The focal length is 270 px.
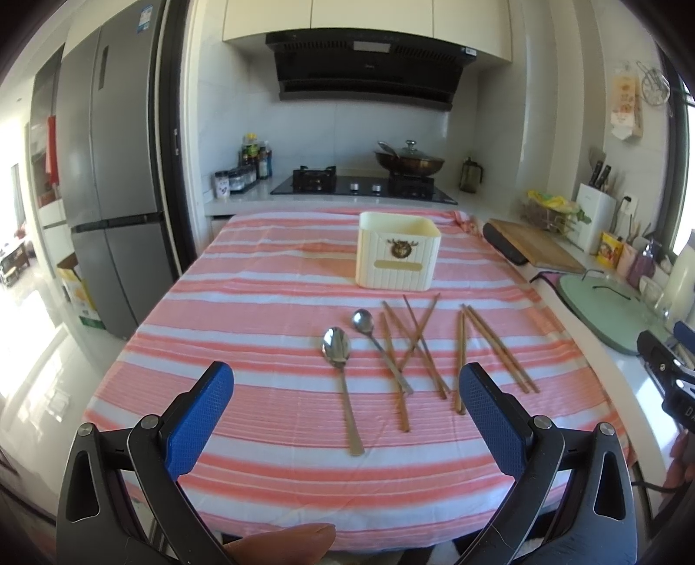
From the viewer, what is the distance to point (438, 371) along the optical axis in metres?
0.368

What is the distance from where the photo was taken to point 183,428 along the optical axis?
65 millimetres

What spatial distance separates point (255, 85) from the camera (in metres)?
1.095

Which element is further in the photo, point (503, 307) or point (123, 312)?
point (123, 312)

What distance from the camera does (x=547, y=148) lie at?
0.797 m

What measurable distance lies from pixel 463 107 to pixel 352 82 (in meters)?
0.636

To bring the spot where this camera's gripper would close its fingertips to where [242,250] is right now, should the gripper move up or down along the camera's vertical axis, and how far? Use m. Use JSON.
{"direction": "up", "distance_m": 0.136}

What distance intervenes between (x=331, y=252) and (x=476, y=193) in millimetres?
1041

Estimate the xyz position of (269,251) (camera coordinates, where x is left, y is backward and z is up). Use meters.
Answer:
(0.197, -0.672, 0.094)

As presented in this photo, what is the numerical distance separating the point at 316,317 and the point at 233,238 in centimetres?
45.5

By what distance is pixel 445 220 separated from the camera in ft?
2.927

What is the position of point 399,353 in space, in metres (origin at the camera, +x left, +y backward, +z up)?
(-0.084, -0.399, -0.101)

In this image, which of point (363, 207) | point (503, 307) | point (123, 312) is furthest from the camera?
point (123, 312)

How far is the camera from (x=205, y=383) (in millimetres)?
86

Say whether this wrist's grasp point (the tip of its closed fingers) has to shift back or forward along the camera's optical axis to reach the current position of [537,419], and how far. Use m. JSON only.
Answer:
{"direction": "back", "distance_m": 0.068}

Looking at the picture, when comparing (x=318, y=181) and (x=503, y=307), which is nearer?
(x=503, y=307)

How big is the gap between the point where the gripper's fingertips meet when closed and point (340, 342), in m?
0.263

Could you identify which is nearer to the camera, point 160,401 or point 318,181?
point 160,401

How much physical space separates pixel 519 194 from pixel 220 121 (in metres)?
1.323

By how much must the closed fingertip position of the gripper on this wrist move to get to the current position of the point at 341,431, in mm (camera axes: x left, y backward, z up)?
(4, -155, -135)

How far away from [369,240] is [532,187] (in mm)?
940

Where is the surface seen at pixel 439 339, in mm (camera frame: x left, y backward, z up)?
(-160, -428, -87)

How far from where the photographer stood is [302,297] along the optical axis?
51.3 centimetres

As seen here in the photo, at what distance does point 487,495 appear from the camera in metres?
0.197

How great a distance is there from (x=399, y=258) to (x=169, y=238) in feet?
3.017

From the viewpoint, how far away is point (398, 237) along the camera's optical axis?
483mm

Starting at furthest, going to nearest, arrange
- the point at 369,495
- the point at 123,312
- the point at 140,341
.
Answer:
1. the point at 123,312
2. the point at 140,341
3. the point at 369,495
